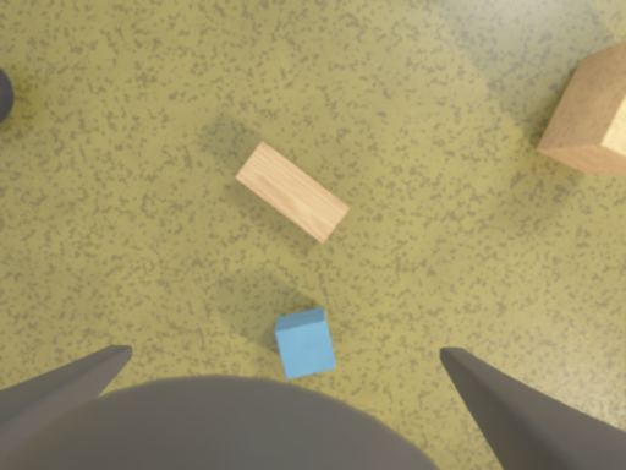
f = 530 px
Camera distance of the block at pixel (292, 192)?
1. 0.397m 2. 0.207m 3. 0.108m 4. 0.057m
1. 0.397m
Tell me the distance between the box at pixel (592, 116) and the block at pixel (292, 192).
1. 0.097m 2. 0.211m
2. 0.211m
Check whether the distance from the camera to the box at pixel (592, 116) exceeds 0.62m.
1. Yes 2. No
2. No
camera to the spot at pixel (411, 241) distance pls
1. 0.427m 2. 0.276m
1. 0.427m
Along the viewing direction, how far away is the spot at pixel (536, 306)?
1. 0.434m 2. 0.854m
1. 0.434m
